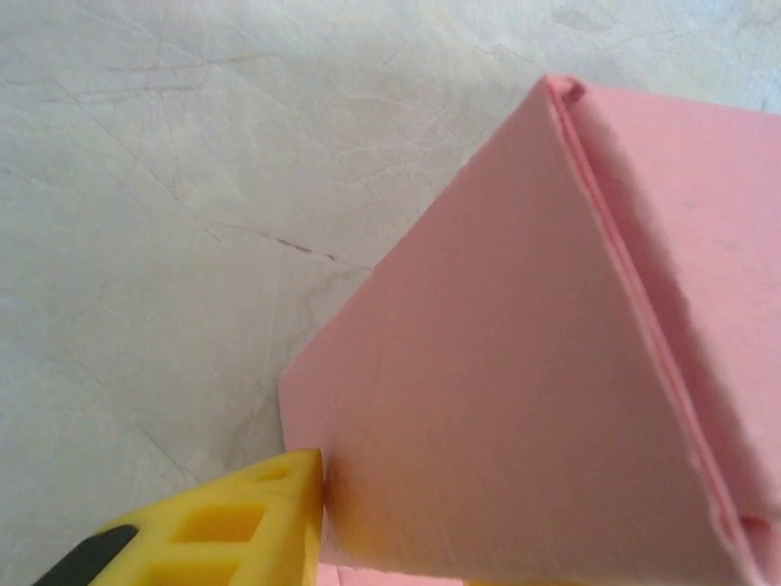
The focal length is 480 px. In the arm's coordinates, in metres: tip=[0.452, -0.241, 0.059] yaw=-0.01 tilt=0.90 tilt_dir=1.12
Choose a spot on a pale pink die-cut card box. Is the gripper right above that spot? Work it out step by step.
Pale pink die-cut card box: pixel (541, 397)
Going straight down, the gripper lands at: (387, 476)
Offset right in the image ≈ -0.007 m (measured in the arm's xy plane; from this camera angle, the point appears right of the landing spot)
Offset up in the image ≈ 0.010 m
Image right, in the arm's axes = (cos(yaw), sin(yaw)) = (cos(-0.01), sin(-0.01)) = (1.000, -0.010)
Image up, in the arm's axes = (-sin(yaw), cos(yaw)) = (0.010, 1.000)
Move = offset right × image right + offset up × image up = -0.007 × (1.000, -0.010) + 0.010 × (0.010, 1.000) = (-0.007, 0.010) m
New position = tip + move = (0.452, -0.241) + (-0.007, 0.010) = (0.445, -0.231) m
Distance to move = √((-0.007)² + 0.010²) = 0.012 m
Lined up (within 0.02 m)? 0.012 < 0.02, so yes
